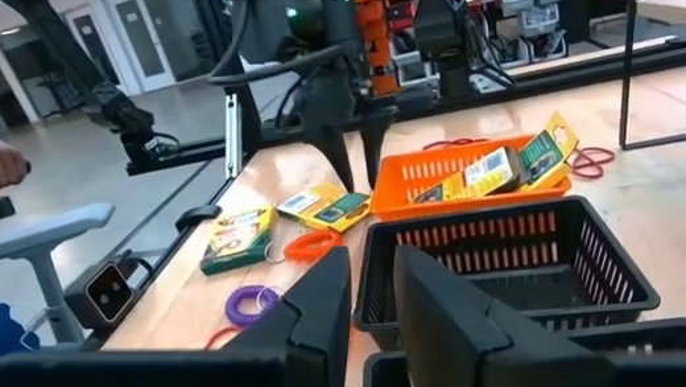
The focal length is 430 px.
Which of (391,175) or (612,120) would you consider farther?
(612,120)

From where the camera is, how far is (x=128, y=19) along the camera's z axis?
387.0 centimetres

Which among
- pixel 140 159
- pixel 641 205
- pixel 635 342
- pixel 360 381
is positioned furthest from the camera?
pixel 140 159

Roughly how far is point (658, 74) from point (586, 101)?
0.125m

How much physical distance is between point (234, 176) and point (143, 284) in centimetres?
27.8

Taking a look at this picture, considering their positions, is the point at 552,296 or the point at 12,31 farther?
the point at 12,31

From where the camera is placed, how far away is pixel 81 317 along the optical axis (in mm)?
376

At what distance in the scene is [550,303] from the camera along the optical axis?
0.298 m

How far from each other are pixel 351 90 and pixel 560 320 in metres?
0.253

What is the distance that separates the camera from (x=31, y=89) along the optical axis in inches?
149.16

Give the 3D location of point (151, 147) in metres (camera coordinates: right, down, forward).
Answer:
(-0.385, -0.093, 0.840)

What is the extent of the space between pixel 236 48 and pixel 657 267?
1.210ft

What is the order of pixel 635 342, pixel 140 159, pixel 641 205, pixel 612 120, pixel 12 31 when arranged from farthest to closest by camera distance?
1. pixel 12 31
2. pixel 140 159
3. pixel 612 120
4. pixel 641 205
5. pixel 635 342

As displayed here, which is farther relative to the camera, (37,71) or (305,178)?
(37,71)

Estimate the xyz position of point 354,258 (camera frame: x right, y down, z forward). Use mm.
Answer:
(10, 61, 407)

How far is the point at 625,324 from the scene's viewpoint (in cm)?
20.7

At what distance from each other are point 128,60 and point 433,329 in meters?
4.629

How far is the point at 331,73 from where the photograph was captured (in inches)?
15.31

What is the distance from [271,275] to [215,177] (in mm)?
346

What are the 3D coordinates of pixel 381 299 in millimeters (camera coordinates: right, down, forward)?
(27, 74, 303)

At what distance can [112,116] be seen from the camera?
0.760m

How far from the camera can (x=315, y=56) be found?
15.20 inches

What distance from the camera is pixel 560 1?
2.132 m
